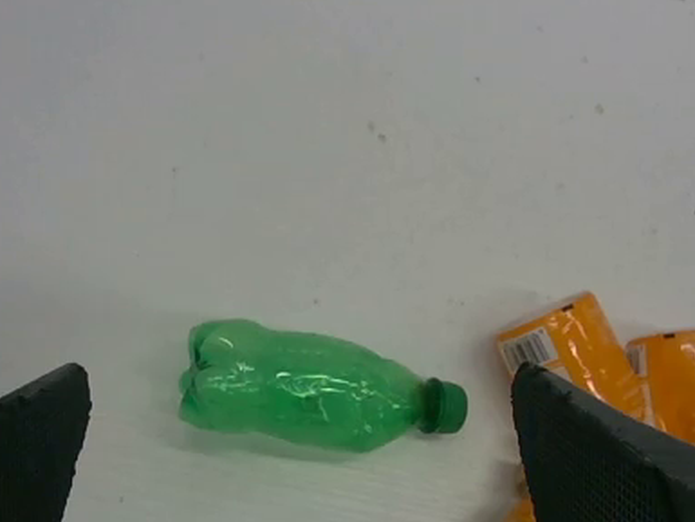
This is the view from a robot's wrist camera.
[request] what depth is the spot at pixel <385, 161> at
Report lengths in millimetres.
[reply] 485 millimetres
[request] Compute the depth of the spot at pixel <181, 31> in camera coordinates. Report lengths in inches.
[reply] 19.5 inches
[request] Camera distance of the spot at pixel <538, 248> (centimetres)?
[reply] 48.3 centimetres
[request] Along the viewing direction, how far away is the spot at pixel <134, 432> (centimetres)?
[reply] 37.8 centimetres
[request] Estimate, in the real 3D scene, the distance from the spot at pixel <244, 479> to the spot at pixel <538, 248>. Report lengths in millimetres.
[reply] 249 millimetres
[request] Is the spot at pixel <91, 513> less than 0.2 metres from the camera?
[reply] no
